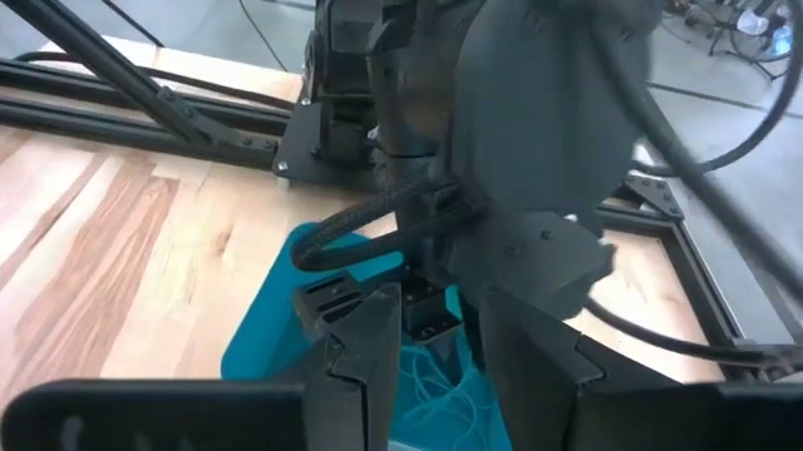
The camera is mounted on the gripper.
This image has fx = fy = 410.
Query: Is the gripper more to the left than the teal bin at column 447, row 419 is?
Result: Yes.
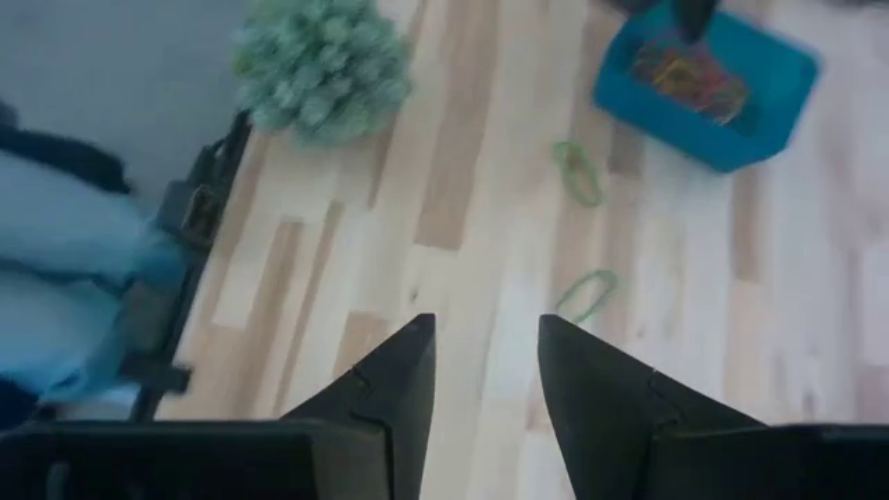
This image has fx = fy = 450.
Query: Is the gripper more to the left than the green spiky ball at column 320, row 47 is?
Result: No.
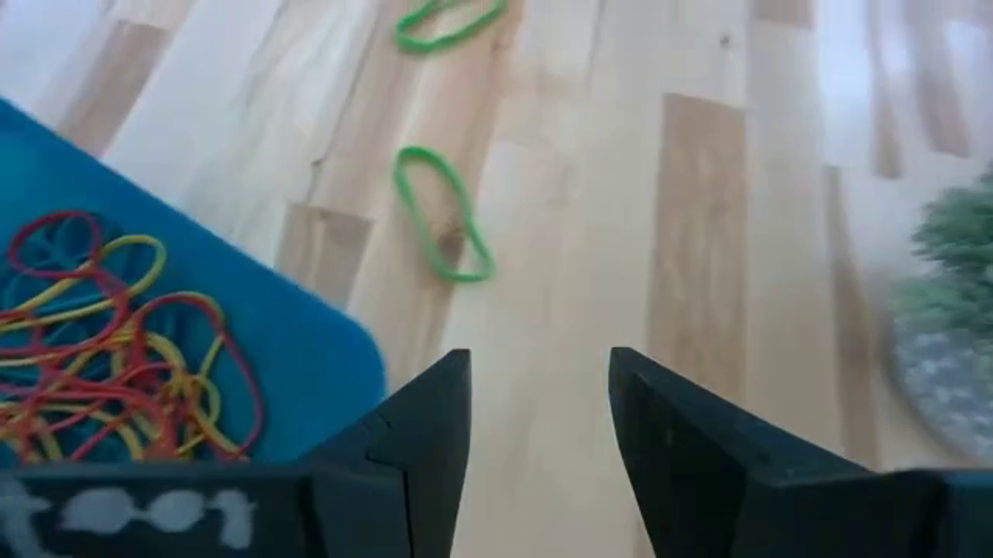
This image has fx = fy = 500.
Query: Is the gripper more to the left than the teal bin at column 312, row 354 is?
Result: No.
